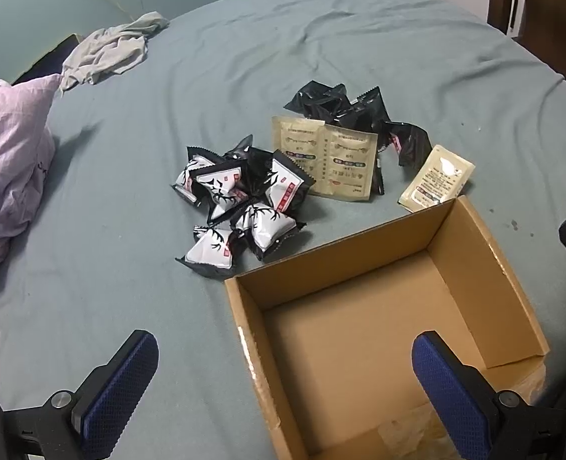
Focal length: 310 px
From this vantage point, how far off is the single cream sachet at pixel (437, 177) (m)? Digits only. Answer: 0.271
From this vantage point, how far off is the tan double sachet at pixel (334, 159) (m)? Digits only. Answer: 0.273
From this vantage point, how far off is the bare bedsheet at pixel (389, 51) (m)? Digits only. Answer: 0.427
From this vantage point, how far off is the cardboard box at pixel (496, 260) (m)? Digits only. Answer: 0.170
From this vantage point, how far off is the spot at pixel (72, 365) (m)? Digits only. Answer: 0.246
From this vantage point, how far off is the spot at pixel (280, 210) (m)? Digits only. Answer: 0.272
